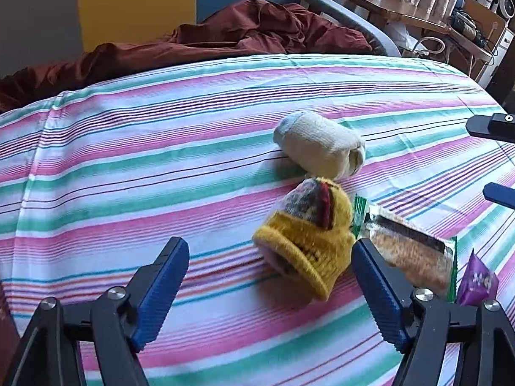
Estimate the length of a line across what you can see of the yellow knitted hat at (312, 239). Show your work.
Physical span ≈ 5.6 cm
Edge pixels: (290, 265), (348, 199)
Span in the image = √((348 - 290)² + (265 - 199)²) = 88 px
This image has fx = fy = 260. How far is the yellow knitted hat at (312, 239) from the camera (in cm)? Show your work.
Distance from the camera = focal length × physical span / span in the image = 260 × 5.6 / 88 = 16.5 cm
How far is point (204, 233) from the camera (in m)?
0.18
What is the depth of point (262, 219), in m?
0.20
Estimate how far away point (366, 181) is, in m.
0.24
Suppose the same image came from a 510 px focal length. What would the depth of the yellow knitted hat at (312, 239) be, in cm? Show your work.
Distance from the camera = focal length × physical span / span in the image = 510 × 5.6 / 88 = 32.5 cm
